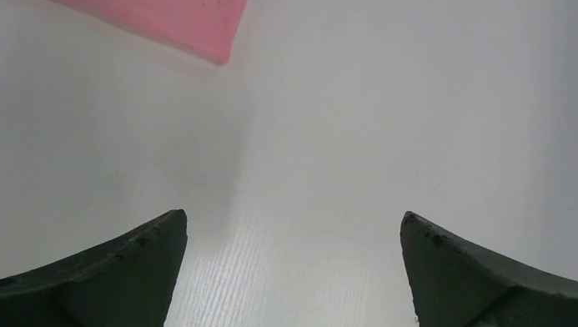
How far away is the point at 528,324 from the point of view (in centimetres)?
6.5

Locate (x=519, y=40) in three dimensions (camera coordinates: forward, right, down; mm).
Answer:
(457, 297, -159)

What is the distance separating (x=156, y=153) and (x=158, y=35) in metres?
0.10

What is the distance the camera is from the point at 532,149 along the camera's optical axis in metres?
0.45

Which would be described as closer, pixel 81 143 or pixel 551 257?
pixel 81 143

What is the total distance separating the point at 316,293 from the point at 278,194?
98 millimetres

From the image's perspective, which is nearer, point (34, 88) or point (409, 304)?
point (34, 88)

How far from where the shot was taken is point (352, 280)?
1.123 feet

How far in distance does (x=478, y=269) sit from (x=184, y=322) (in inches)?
10.35

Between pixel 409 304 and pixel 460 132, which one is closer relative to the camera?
pixel 409 304

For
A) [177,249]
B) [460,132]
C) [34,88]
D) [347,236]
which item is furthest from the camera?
[460,132]

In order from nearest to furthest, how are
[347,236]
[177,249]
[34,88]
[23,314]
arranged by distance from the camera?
[23,314], [177,249], [34,88], [347,236]

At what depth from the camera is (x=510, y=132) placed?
0.43 meters

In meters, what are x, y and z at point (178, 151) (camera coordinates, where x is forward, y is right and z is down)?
(0.300, -0.092, -0.010)

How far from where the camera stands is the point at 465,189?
15.81 inches

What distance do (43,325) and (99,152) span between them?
23.9 cm

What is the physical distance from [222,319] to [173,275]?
0.606ft

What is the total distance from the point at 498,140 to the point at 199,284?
1.230ft

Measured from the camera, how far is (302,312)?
32.2 centimetres

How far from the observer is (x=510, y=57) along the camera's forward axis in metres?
0.45

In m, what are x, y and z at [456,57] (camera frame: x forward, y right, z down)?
(0.416, 0.196, -0.123)

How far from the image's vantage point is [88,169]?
0.28 m

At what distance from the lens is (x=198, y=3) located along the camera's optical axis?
0.29 m
